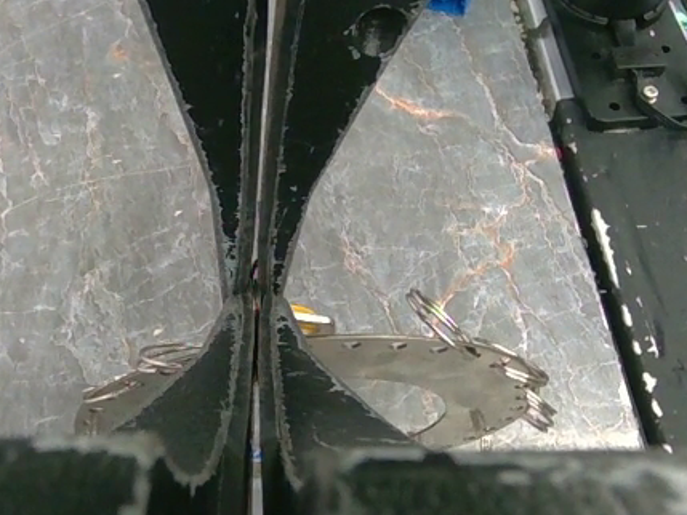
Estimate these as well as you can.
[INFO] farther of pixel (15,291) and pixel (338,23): Pixel (15,291)
